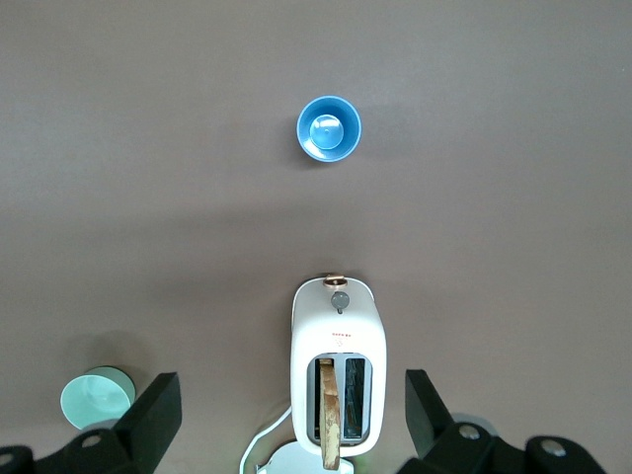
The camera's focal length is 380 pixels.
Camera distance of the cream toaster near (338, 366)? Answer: 52.7 cm
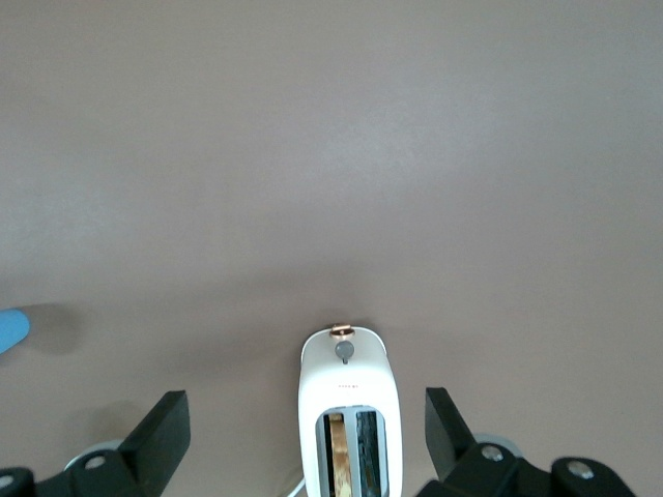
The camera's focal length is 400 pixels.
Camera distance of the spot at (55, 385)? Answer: 67.2 cm
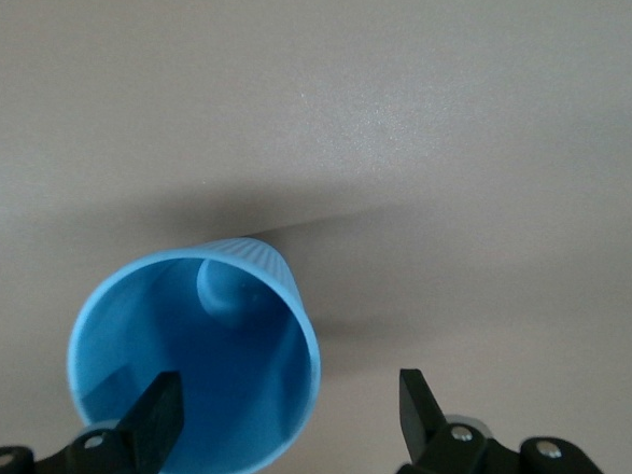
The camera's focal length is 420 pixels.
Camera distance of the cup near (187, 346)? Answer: 21.3 cm
